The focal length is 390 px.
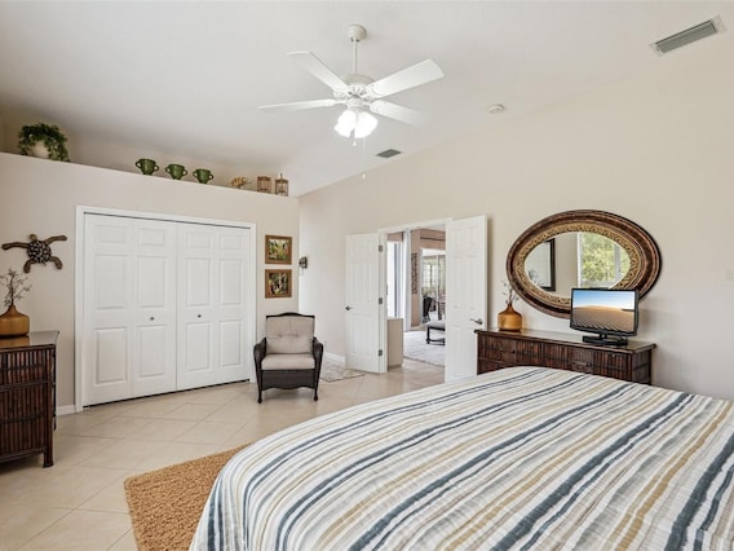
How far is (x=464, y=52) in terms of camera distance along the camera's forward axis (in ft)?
9.19

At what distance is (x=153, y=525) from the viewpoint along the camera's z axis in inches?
78.7

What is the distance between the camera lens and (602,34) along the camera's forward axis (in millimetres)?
2648

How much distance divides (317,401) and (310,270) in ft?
10.1

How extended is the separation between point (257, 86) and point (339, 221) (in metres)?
3.18

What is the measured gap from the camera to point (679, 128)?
10.0ft

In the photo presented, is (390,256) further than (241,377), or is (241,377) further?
(390,256)

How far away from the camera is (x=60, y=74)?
299cm

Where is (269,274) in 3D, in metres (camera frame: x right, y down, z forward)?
(-1.25, -0.01, 4.99)

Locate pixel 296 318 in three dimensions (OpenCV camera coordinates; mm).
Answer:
(-853, 523, 4714)

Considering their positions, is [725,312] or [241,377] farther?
[241,377]

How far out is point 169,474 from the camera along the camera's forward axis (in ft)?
8.31

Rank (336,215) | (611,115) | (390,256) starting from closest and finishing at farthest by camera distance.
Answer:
(611,115) → (336,215) → (390,256)

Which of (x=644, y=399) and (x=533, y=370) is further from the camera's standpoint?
(x=533, y=370)

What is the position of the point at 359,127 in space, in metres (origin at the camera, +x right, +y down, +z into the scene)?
(-0.05, -0.99, 2.61)

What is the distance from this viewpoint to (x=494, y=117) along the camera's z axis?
13.1 ft

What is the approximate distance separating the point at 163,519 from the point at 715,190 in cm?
415

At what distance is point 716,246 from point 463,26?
238 centimetres

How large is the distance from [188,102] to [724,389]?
4.82 metres

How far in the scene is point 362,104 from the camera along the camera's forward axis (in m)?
2.48

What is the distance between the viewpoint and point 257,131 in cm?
412

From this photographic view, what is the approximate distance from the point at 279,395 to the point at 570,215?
349cm

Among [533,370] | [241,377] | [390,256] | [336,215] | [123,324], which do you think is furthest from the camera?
[390,256]
